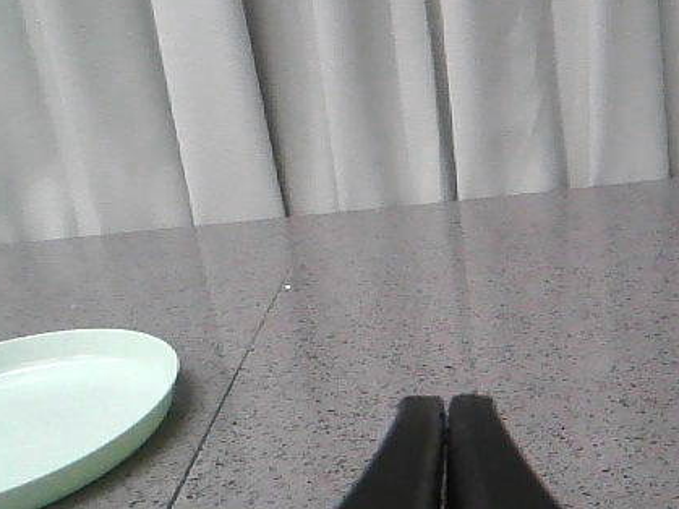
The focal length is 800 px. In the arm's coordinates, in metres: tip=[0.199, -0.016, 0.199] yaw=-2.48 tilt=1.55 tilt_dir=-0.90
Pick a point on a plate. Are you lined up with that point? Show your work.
Plate: at (34, 425)
Where the gripper would land if it went straight down: below the image
Gap right in the image ≈ -0.231 m
Gap up in the image ≈ 0.266 m
Image right, in the arm's axes = (cos(yaw), sin(yaw)) = (cos(-2.48), sin(-2.48)) = (-0.789, -0.614)
Image up, in the arm's axes = (-sin(yaw), cos(yaw)) = (0.614, -0.789)
Move = gap right · image right + gap up · image up = -0.231 · (-0.789, -0.614) + 0.266 · (0.614, -0.789) = (0.346, -0.068) m
Goal = tip + move = (0.199, -0.016) + (0.346, -0.068) = (0.545, -0.084) m
Distance to move = √(0.346² + (-0.068)²) = 0.353 m
Lined up (within 0.02 m)? 0.353 ≥ 0.02, so no
